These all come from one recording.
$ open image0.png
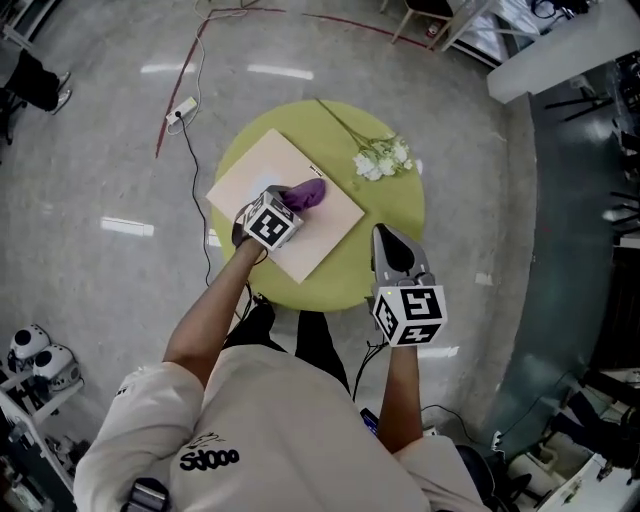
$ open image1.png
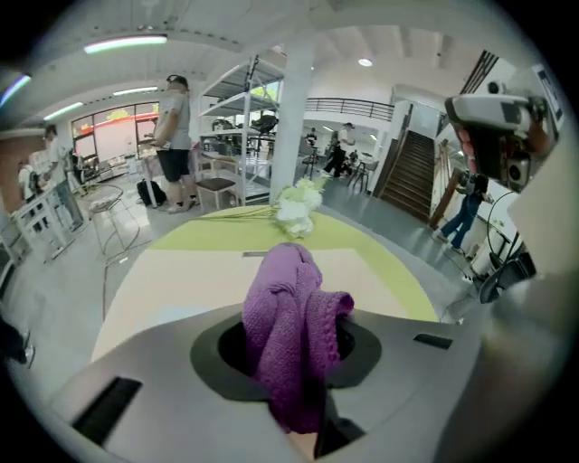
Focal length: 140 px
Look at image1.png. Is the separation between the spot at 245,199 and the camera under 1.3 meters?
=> no
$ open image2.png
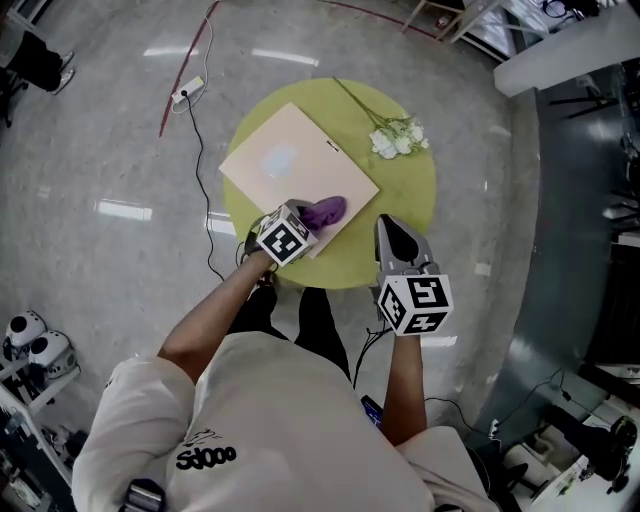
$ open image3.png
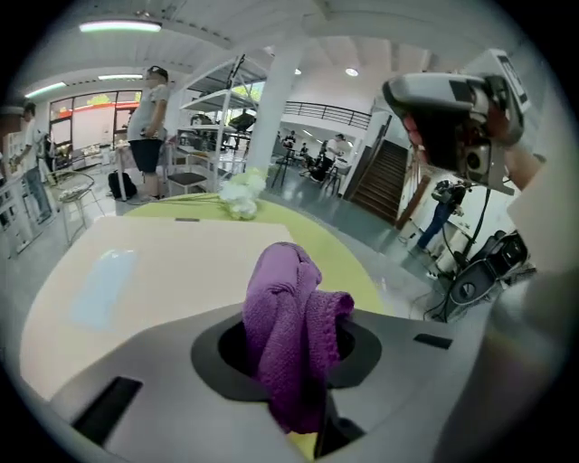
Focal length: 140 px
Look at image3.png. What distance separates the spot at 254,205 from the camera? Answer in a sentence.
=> The distance between the lens and the spot at 254,205 is 0.31 meters.
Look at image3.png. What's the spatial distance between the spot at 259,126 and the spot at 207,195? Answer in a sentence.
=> From the spot at 259,126 to the spot at 207,195 it is 1.60 meters.
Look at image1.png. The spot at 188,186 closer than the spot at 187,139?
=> no
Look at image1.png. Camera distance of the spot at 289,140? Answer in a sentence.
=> The picture puts the spot at 289,140 at a depth of 1.53 meters.
